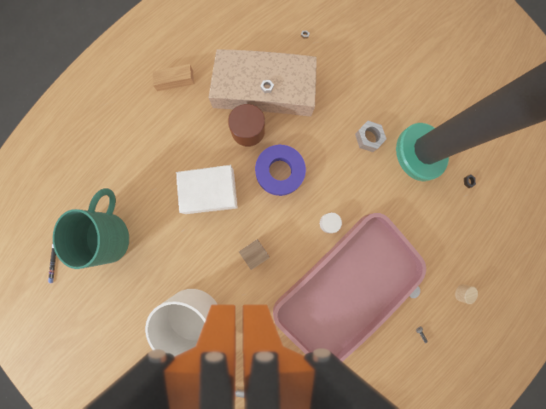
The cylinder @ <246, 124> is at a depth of 402mm.
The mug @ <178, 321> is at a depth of 415mm.
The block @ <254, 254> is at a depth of 402mm.
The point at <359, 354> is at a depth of 422mm.
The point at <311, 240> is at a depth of 435mm.
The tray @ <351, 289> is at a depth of 427mm.
